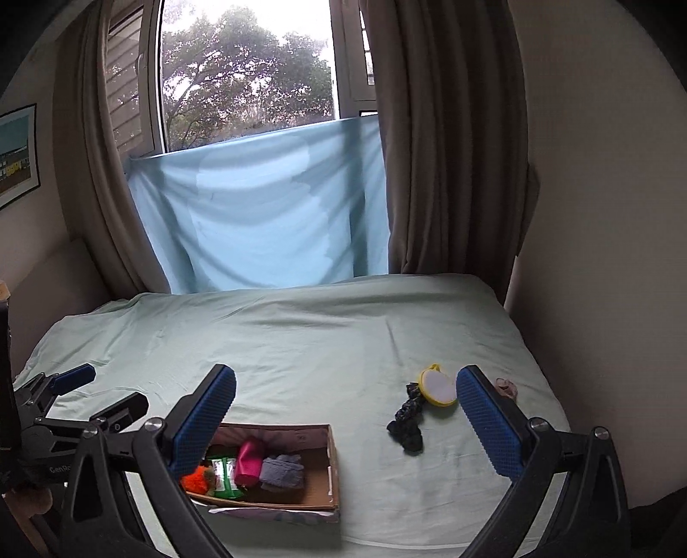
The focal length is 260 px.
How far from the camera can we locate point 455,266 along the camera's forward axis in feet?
3.342

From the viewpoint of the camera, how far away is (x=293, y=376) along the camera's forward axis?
2.191ft

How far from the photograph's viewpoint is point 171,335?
82.9 centimetres

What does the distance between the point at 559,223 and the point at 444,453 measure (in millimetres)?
767

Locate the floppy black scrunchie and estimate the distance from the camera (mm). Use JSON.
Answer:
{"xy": [406, 423], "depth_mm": 501}

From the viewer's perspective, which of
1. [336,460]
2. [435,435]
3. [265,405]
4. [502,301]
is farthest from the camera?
[502,301]

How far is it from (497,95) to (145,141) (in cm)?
151.5

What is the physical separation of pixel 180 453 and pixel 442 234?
39.26 inches

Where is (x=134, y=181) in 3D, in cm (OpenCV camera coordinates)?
(-105.4, -56.7, 91.7)

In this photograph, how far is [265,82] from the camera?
2.602 ft

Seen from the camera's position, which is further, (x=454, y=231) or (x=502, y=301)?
(x=502, y=301)

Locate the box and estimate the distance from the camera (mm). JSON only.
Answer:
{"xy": [333, 472], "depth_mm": 367}

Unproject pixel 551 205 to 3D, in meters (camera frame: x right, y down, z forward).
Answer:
(0.698, -0.298, 0.643)

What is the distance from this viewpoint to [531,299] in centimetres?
83.1

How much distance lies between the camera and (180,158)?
2.957 feet

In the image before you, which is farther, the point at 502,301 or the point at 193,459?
the point at 502,301

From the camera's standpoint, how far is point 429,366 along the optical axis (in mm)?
650

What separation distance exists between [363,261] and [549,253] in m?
0.808

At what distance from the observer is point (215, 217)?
106.4cm
